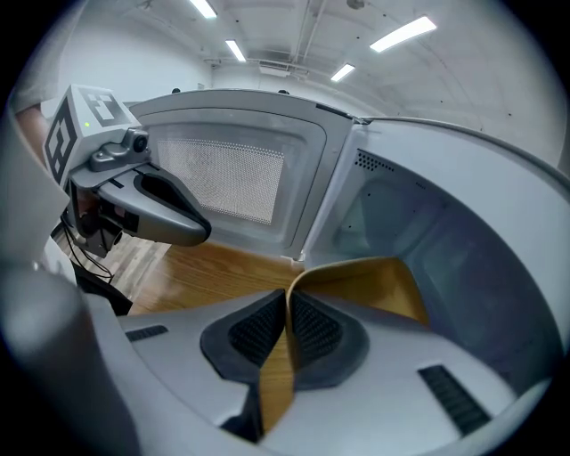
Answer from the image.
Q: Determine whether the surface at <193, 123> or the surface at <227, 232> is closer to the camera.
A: The surface at <193, 123>
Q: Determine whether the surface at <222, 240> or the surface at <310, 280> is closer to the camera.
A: The surface at <310, 280>
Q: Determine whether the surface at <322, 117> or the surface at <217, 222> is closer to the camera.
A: The surface at <322, 117>
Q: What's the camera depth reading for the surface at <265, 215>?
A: 21.0 centimetres
